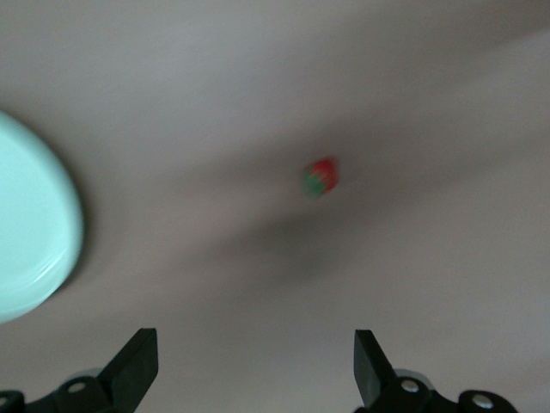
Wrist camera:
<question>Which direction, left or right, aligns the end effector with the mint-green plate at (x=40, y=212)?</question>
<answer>Left</answer>
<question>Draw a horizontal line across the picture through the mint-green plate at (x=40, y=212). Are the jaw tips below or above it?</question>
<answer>Below</answer>
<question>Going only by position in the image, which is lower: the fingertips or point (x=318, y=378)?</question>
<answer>Point (x=318, y=378)</answer>
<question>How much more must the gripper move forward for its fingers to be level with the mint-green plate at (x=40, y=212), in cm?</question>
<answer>13.7 centimetres</answer>
